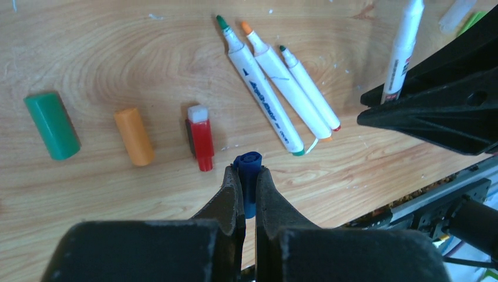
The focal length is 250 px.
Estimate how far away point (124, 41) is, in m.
0.126
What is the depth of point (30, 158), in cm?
12.3
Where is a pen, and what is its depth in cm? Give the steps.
Location: (403, 45)
Edges: (392, 49), (411, 54)
Apparent size = √((411 − 392)² + (54 − 49)²) = 20 px
True size ≈ 1.0 cm
Distance = focal length × true size ÷ apparent size = 250 × 1.0 ÷ 20 = 12.5 cm
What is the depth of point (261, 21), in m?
0.155
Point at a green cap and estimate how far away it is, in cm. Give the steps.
Location: (44, 104)
Edges: (39, 94), (69, 157)
Apparent size = √((69 − 39)² + (157 − 94)²) = 70 px
True size ≈ 3.1 cm
Distance = focal length × true size ÷ apparent size = 250 × 3.1 ÷ 70 = 11.1 cm
